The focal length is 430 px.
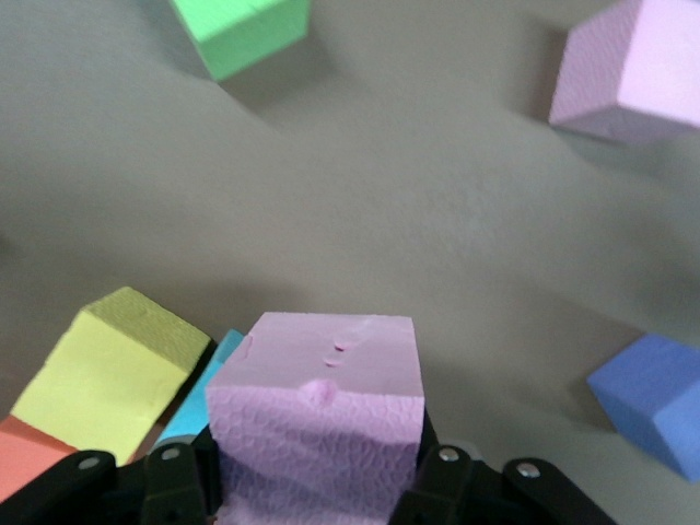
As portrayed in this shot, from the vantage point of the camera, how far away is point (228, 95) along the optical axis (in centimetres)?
24.7

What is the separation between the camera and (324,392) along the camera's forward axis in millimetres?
115

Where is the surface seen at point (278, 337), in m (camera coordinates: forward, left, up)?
(0.150, 0.027, -0.025)

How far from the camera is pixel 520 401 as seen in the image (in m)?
0.302

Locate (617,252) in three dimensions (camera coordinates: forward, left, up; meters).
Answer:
(0.296, -0.186, 0.011)

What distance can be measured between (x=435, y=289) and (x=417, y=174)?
7.6 centimetres

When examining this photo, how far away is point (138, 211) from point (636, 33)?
289mm

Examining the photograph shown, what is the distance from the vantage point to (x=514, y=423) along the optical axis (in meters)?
0.304

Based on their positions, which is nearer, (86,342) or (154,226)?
(86,342)

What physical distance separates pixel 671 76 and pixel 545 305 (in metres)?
0.151

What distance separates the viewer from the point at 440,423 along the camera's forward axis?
0.295m

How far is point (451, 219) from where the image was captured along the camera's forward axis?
10.88 inches

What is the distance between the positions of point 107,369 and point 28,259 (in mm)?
98

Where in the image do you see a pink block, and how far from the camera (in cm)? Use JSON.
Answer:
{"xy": [318, 420], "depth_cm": 11.5}

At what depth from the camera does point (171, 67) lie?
24.0cm

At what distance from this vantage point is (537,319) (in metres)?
0.295

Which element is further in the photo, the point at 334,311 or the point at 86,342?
the point at 334,311

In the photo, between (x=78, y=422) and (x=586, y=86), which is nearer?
(x=78, y=422)
